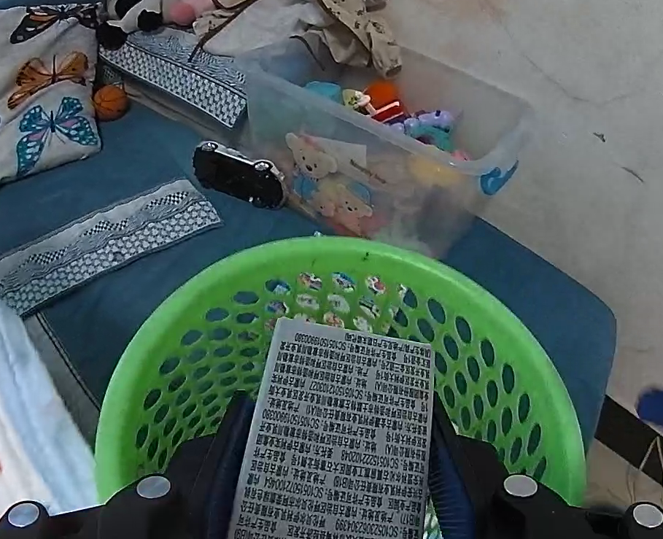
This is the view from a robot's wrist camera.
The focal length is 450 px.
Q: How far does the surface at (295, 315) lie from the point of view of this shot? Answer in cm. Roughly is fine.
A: 32 centimetres.
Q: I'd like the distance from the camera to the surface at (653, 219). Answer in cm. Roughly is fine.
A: 63 centimetres.
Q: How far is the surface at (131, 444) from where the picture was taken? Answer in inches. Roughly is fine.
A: 8 inches.
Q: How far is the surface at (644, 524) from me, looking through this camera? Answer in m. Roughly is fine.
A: 0.06 metres.
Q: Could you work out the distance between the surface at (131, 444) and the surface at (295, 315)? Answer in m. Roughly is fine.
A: 0.16 metres.
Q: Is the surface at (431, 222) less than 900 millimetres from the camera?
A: Yep.
